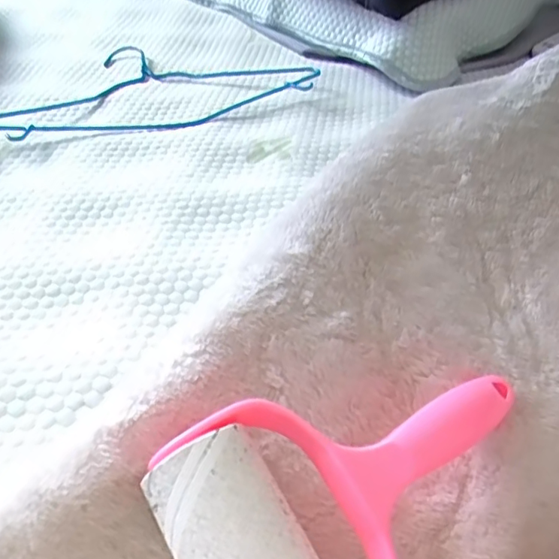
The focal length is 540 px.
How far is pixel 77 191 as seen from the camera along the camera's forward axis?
0.503m

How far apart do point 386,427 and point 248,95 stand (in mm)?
525

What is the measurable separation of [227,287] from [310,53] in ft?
1.984

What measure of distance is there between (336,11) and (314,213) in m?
0.543

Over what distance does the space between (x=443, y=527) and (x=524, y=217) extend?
0.735ft

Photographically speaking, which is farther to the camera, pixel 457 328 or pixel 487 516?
pixel 457 328

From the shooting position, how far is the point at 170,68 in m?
0.731

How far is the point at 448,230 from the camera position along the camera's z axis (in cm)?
36.3

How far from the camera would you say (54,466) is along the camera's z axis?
0.227 meters

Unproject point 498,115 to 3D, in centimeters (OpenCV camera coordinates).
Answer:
(17.5, -13.1, 42.2)

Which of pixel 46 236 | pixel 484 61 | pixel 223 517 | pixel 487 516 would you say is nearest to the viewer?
pixel 223 517

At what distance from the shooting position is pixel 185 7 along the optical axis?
0.918m

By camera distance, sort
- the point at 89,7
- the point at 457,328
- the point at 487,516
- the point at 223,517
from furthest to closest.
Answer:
the point at 89,7 > the point at 457,328 > the point at 487,516 > the point at 223,517

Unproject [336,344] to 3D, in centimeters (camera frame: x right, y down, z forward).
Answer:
(3.1, 3.6, 29.5)

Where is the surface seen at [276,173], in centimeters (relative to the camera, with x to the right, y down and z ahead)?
(-0.3, -10.7, 54.0)

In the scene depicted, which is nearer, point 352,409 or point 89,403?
point 352,409

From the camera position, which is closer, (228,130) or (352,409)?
(352,409)

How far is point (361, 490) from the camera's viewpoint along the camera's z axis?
0.226 meters

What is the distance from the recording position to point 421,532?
257 millimetres

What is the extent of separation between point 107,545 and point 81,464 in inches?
1.32

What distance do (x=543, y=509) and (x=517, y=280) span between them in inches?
5.64

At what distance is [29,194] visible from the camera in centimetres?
50.2

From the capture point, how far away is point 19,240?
0.451 meters
